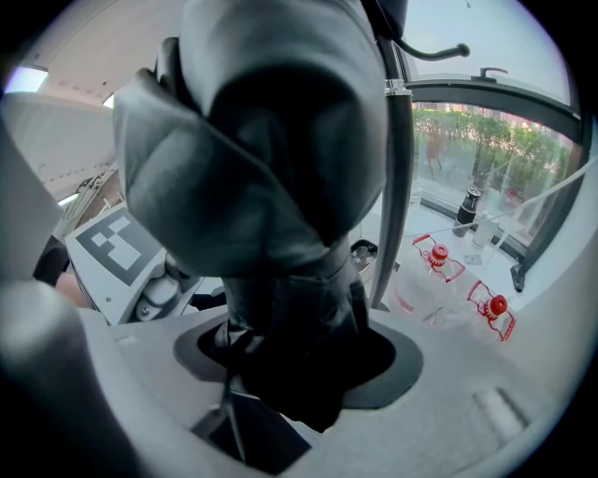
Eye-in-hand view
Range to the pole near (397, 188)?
187 mm

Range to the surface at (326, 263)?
63 mm

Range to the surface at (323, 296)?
64 mm

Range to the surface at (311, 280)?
62 mm

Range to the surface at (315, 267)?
62 mm

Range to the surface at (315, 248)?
59 mm

